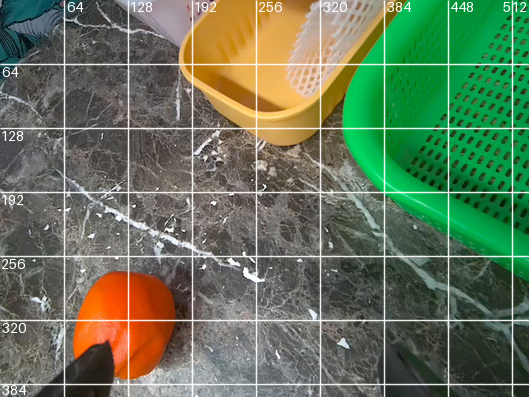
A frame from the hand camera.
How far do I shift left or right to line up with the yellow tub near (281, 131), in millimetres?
Right: 32 millimetres.

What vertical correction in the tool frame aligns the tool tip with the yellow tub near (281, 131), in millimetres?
Up: 18 millimetres.

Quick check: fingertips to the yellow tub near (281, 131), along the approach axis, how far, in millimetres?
189 millimetres.

